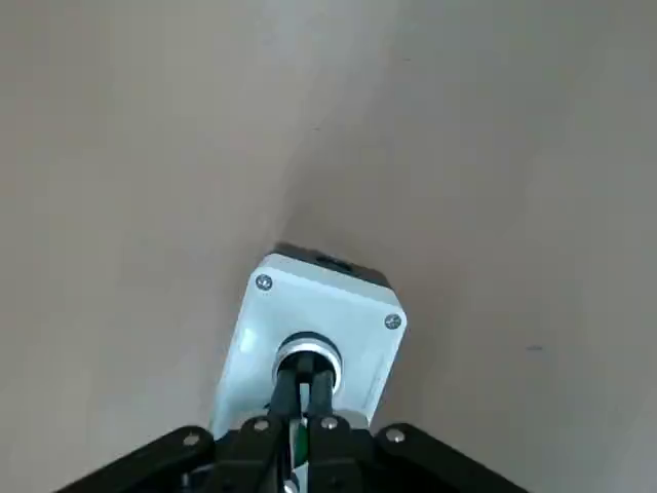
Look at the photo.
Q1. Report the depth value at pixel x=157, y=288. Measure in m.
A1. Its depth is about 0.235 metres.

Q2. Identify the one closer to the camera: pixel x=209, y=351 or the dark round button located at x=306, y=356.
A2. That would be the dark round button located at x=306, y=356.

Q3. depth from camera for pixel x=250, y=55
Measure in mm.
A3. Roughly 212 millimetres from the viewpoint.

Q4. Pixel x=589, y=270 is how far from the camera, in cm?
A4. Depth: 23.4 centimetres.

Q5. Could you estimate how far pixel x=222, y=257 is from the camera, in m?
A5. Somewhere near 0.232 metres.

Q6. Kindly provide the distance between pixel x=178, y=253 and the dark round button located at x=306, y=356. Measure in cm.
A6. It's about 11.5 centimetres.

